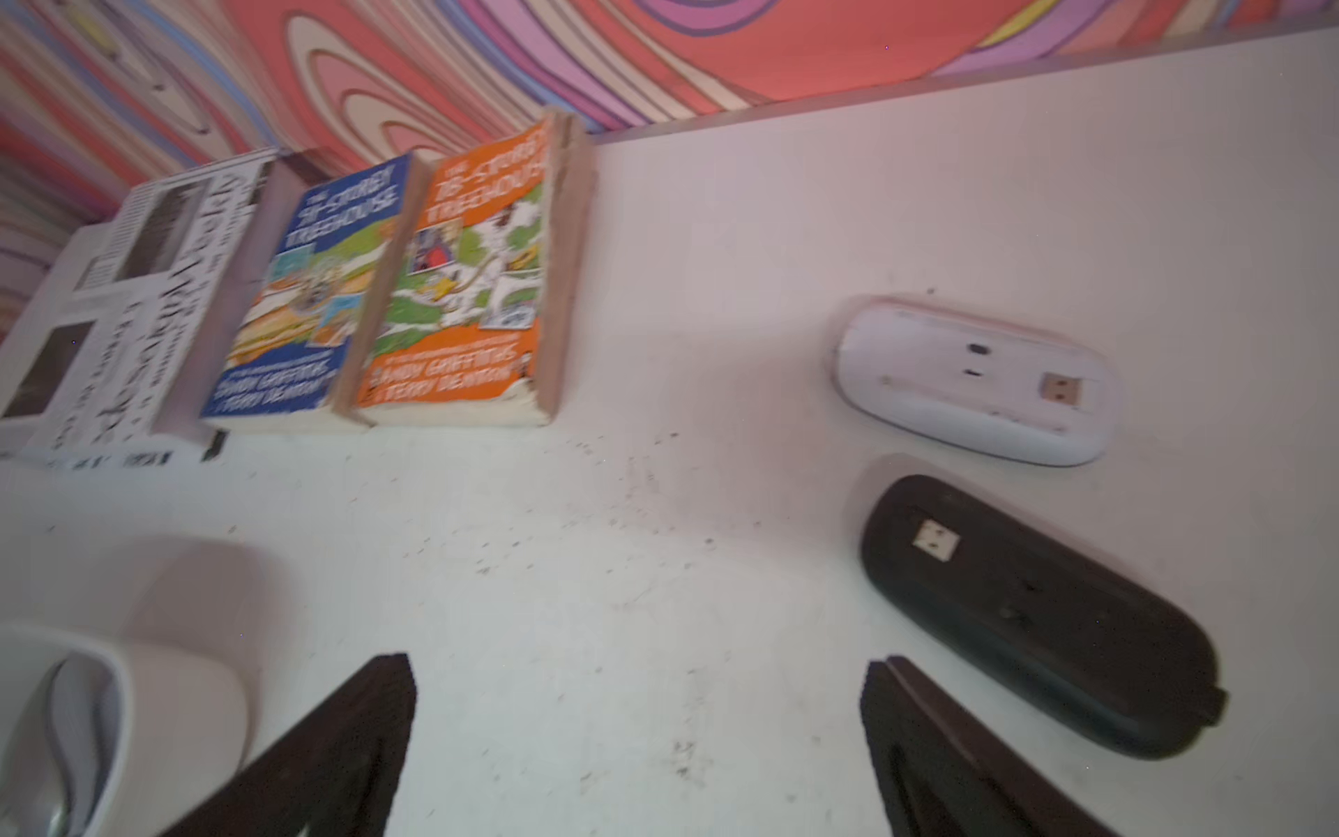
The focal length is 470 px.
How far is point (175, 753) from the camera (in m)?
0.217
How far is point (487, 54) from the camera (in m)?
0.355
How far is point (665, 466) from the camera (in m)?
0.254
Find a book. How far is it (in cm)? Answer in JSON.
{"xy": [471, 335], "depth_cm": 28.3}
